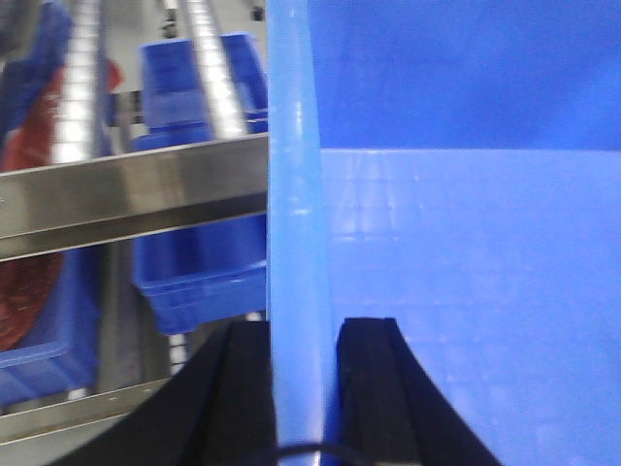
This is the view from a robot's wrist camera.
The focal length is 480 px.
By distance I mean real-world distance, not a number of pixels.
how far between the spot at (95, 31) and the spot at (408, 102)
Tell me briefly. Best guess: 19.9 inches.
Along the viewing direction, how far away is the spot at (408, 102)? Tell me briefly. Roughly 11.4 inches from the viewpoint.
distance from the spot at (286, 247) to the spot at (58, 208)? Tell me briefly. Around 15.5 inches.
